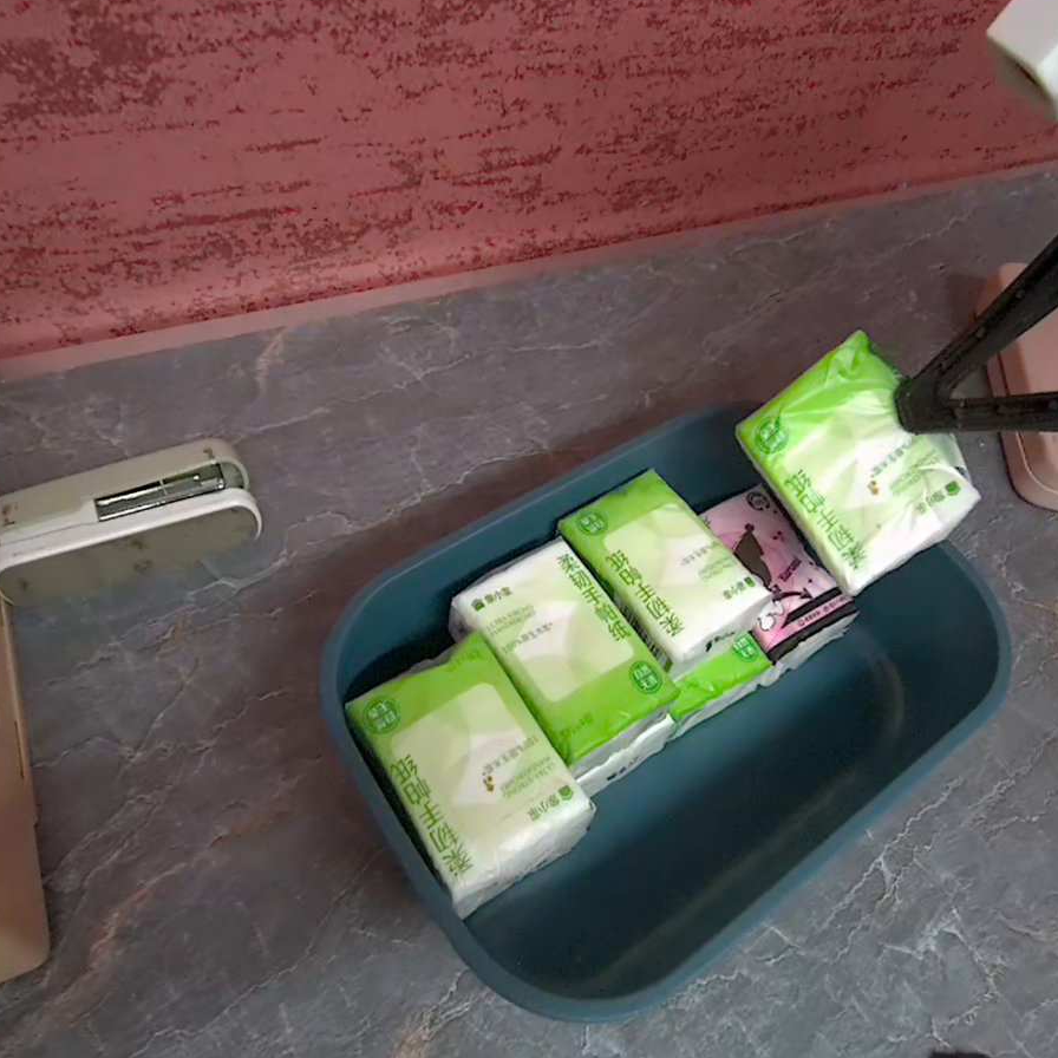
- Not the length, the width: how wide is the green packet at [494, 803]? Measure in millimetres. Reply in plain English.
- The green packet at [494, 803] is approximately 50 millimetres in width.
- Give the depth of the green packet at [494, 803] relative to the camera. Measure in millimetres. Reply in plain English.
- Measured from the camera, the green packet at [494, 803] is 254 millimetres away.
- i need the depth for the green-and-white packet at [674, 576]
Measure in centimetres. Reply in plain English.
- The estimated depth of the green-and-white packet at [674, 576] from the camera is 30.8 centimetres.
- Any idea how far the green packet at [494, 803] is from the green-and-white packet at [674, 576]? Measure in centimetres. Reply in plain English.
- The segment joining the green packet at [494, 803] and the green-and-white packet at [674, 576] has a length of 11.2 centimetres.
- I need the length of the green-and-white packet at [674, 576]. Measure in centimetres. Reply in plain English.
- Taking its longest dimension, the green-and-white packet at [674, 576] measures about 7.3 centimetres.
